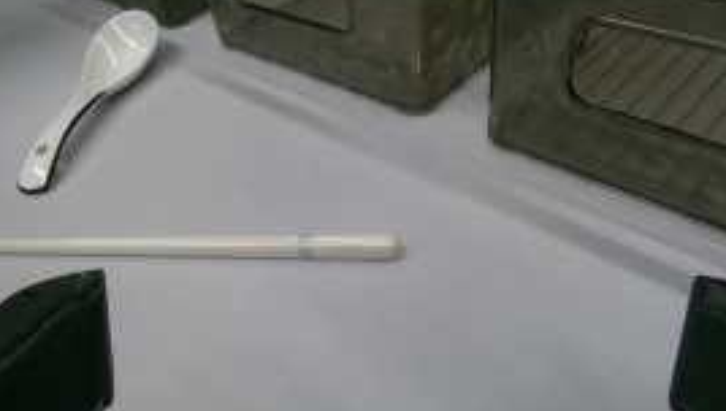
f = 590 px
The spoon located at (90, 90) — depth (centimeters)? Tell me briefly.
31.0 centimeters, roughly.
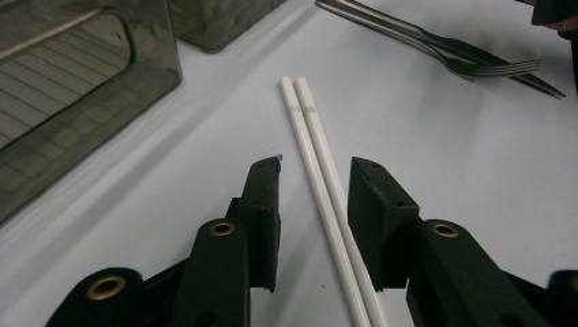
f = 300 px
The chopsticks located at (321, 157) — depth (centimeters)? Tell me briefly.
17.2 centimeters, roughly.
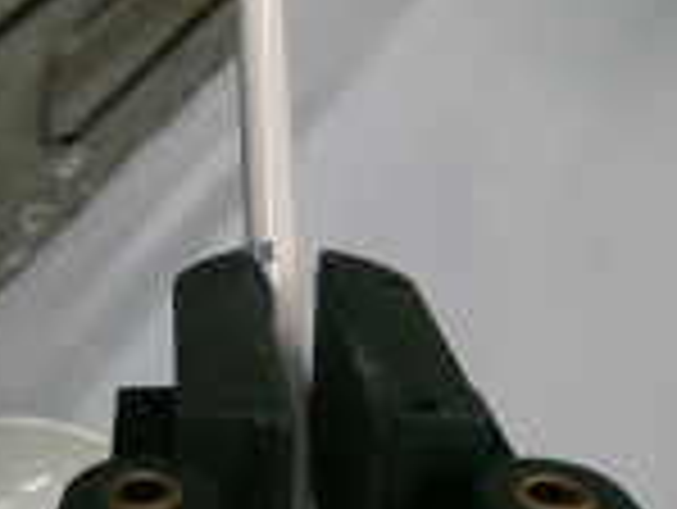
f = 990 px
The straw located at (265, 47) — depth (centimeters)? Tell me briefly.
12.9 centimeters, roughly.
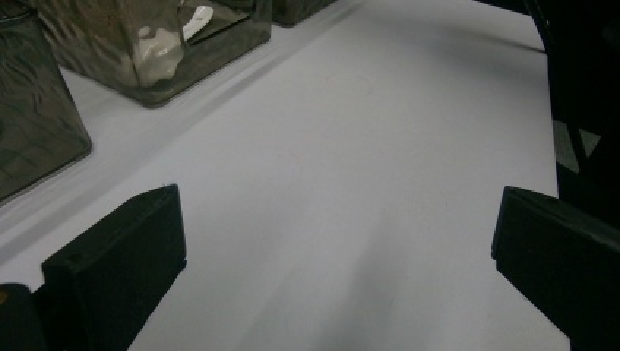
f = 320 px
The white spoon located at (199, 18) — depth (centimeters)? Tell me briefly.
30.3 centimeters, roughly.
